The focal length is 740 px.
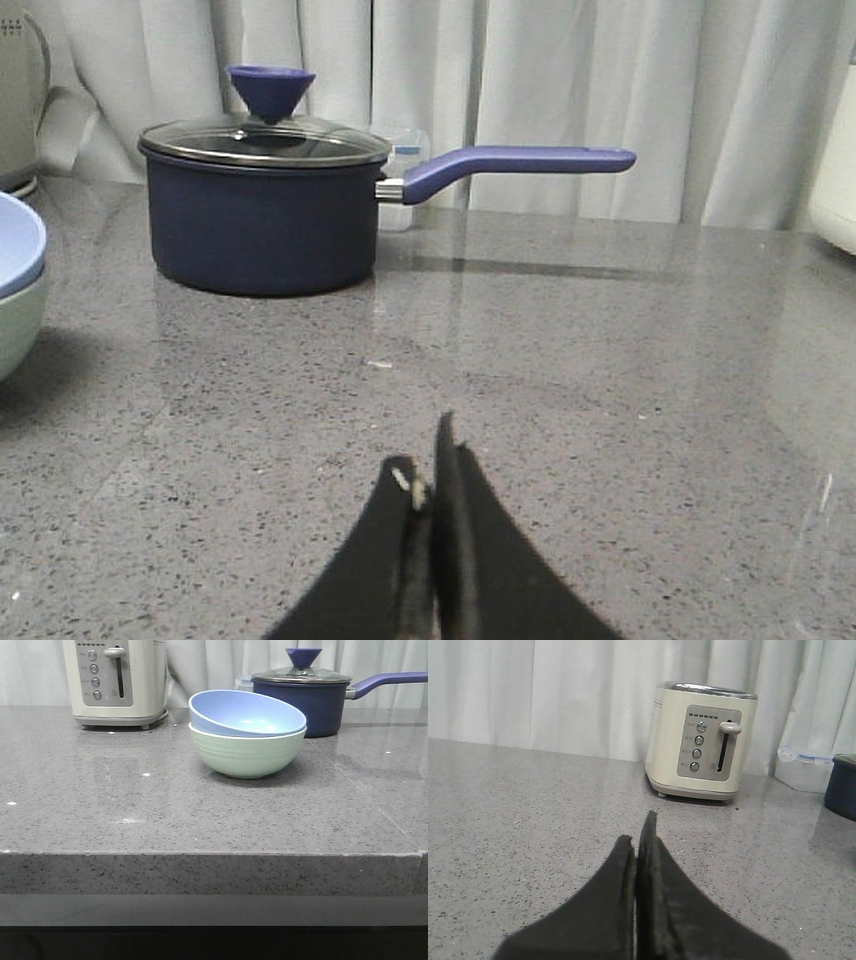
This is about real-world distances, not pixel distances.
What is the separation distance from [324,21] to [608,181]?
1.059 feet

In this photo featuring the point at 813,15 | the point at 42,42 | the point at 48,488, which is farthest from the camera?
the point at 42,42

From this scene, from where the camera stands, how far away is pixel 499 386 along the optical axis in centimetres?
37.6

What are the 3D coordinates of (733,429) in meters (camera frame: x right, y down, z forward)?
(0.140, 0.050, 0.343)

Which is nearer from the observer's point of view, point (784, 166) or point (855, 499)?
point (855, 499)

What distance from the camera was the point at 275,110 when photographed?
1.731 ft

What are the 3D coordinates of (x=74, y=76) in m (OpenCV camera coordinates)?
(-0.378, -0.261, 0.799)

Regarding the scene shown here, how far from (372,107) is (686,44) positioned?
0.31 meters

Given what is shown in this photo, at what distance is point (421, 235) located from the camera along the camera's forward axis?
2.181ft

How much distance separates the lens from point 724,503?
0.29m

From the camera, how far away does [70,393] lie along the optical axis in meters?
0.35

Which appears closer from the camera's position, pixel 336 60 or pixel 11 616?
pixel 11 616

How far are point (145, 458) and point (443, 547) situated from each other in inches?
9.51

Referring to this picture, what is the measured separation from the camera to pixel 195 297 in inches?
18.99

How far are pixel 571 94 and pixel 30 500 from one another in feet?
2.07

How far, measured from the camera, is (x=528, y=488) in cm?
29.2

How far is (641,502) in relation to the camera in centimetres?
28.6

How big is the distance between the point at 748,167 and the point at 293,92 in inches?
18.50

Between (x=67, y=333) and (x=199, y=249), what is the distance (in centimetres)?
9.9

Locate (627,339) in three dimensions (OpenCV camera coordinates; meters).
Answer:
(0.118, 0.011, 0.443)

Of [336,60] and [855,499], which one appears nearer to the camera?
[855,499]

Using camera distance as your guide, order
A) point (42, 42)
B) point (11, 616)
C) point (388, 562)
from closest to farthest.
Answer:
point (388, 562) → point (11, 616) → point (42, 42)

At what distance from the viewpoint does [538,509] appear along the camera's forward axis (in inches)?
10.99
